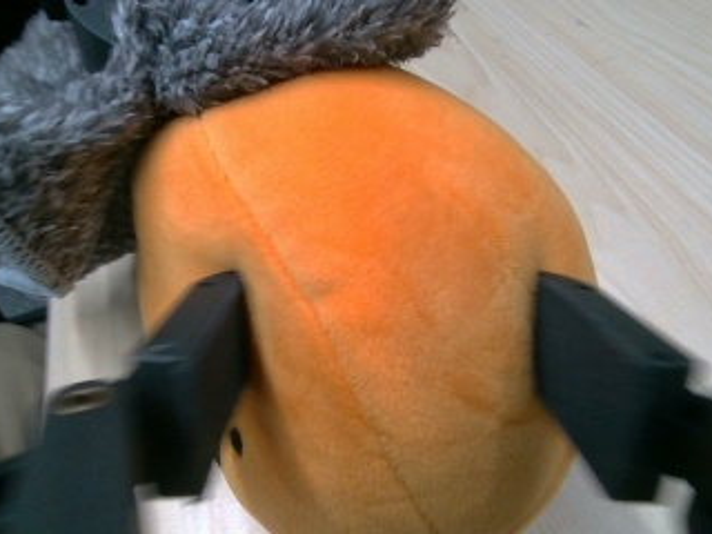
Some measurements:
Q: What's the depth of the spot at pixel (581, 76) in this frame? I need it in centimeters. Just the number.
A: 29.0
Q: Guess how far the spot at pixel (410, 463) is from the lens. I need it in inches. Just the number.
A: 3.1
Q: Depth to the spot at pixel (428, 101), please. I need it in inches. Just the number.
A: 4.2
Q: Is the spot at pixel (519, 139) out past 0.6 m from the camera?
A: no
